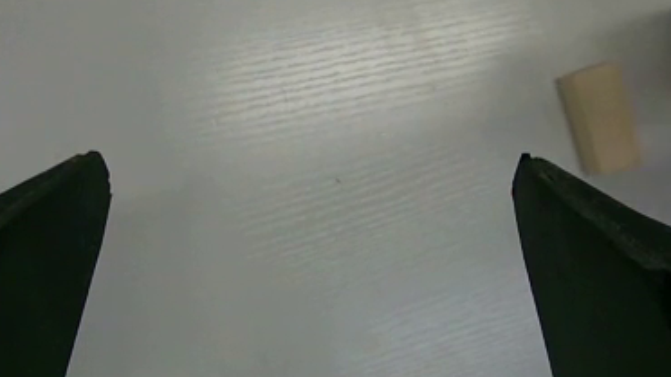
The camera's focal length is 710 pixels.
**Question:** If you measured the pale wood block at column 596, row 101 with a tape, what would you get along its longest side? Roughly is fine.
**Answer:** 59 mm.

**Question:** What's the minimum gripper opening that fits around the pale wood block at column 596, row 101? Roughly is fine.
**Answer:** 38 mm.

